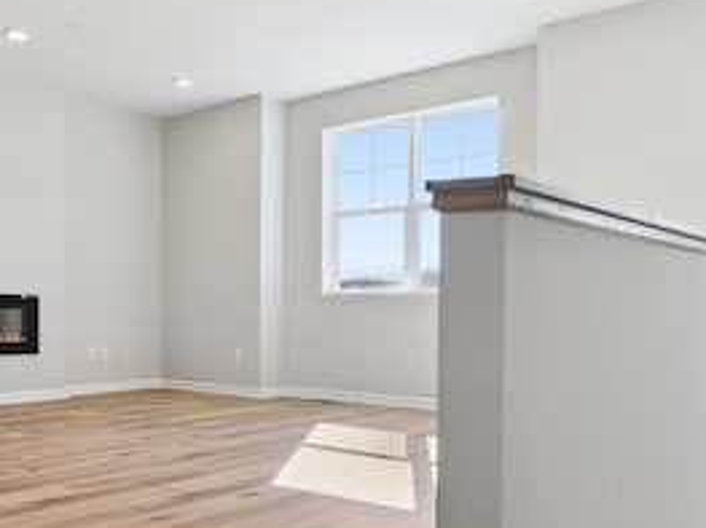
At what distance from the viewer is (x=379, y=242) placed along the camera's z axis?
6720mm

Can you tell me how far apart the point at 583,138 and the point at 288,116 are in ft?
10.4

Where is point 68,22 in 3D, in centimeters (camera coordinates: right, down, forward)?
(-193, -162, 542)

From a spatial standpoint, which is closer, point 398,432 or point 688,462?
point 688,462

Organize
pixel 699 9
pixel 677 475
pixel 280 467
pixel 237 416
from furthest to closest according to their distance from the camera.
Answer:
1. pixel 237 416
2. pixel 699 9
3. pixel 280 467
4. pixel 677 475

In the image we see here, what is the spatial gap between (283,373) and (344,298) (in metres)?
1.01

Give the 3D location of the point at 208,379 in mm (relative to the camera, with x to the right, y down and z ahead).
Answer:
(-1391, 1130, 7409)

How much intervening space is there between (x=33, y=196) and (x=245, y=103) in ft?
6.74

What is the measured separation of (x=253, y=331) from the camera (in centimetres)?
708

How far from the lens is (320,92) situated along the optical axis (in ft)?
23.3

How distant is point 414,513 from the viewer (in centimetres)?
285

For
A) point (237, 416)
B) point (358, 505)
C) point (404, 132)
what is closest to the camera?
point (358, 505)

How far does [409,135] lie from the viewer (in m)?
6.64

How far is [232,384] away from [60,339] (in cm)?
157

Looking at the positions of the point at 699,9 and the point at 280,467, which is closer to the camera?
the point at 280,467

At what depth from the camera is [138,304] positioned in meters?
7.66

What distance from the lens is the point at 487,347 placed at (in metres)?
1.26

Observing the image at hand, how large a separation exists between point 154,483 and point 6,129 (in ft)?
14.4

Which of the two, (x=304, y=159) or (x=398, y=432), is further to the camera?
(x=304, y=159)

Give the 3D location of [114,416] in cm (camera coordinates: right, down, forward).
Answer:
(-174, 113, 559)

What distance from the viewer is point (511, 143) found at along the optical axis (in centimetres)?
587

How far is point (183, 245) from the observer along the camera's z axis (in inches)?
304

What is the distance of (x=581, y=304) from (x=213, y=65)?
530 cm
